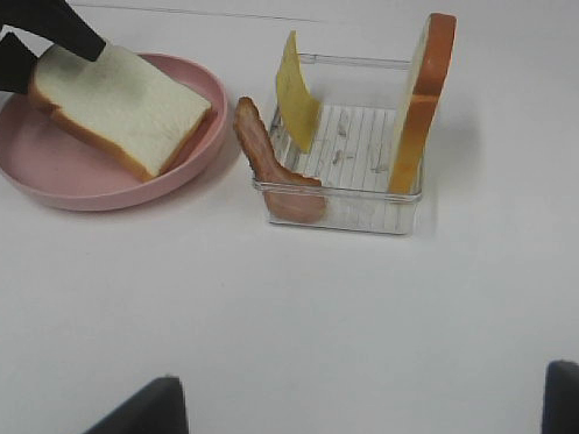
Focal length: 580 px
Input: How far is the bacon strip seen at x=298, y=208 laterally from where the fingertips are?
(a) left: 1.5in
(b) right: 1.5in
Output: (a)
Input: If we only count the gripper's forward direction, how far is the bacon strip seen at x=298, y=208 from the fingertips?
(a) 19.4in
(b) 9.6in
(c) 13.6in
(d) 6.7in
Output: (c)
